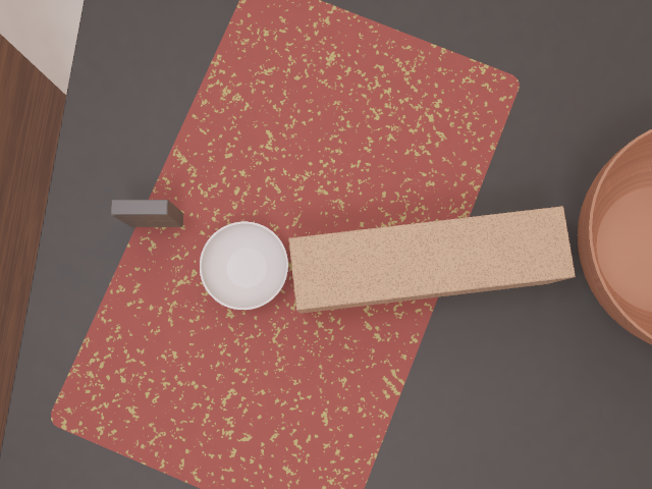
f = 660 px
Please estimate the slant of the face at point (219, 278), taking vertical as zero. 60°.
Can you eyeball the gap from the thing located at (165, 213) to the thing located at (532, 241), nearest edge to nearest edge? 11 centimeters.
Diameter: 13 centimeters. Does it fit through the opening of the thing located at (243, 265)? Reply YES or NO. NO.
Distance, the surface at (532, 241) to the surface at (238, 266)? 28 centimeters.
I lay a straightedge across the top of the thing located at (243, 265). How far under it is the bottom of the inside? 2 centimeters.
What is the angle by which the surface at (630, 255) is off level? 0°.
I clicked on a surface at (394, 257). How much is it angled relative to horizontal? 0°.
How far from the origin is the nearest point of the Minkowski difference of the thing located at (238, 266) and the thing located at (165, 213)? 3 centimeters.
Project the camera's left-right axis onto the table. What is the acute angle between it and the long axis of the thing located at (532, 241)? 7°.
